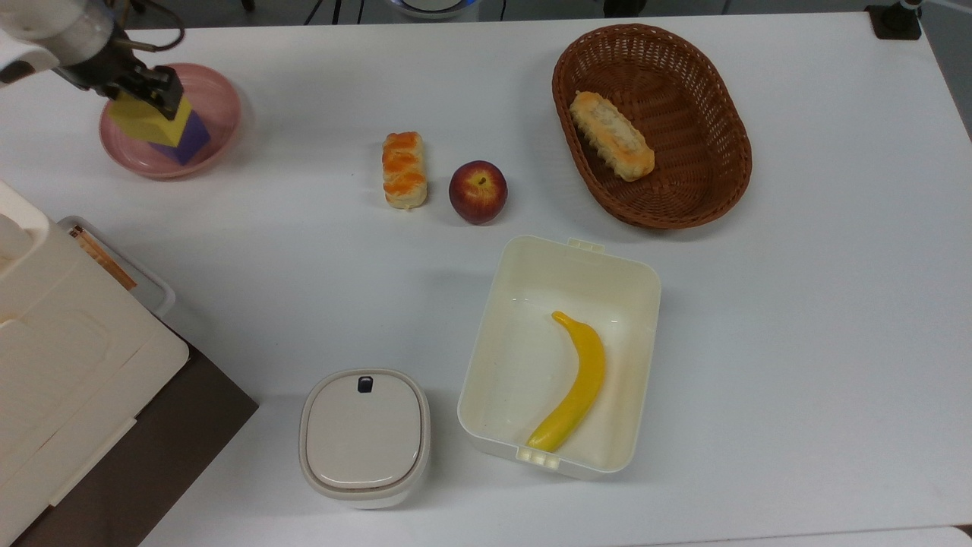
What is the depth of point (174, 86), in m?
0.757
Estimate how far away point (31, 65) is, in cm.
63.0
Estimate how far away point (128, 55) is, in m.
0.704
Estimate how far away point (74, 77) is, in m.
0.688
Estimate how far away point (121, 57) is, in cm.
69.4
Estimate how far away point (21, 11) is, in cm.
56.7
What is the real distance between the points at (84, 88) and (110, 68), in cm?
12.4
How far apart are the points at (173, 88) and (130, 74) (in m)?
0.047
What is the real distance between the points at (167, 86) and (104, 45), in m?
0.078
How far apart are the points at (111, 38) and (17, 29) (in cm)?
9.4
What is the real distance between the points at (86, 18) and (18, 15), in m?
0.057
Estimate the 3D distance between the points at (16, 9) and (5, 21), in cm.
3.3
